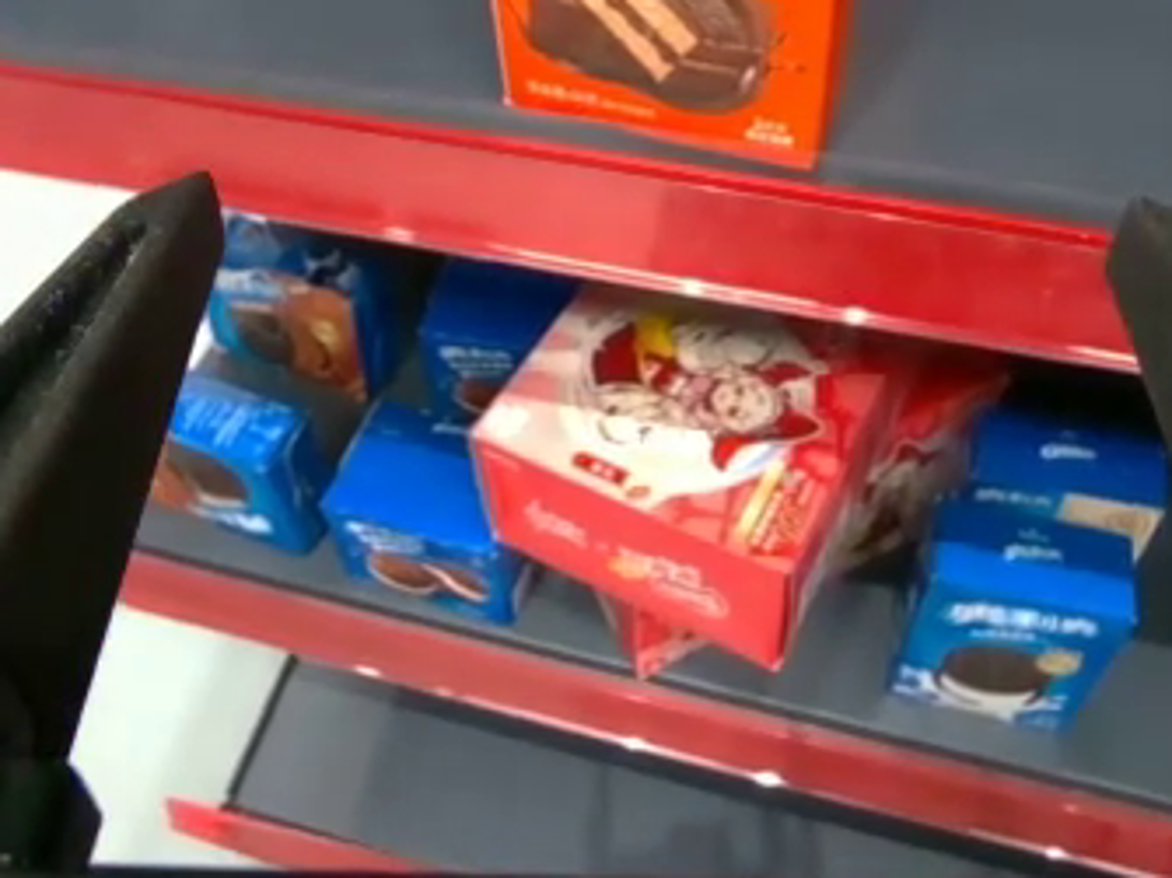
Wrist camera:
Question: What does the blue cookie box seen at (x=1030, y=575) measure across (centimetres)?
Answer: 9.7 centimeters

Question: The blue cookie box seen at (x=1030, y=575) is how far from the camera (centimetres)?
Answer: 56.3 centimeters

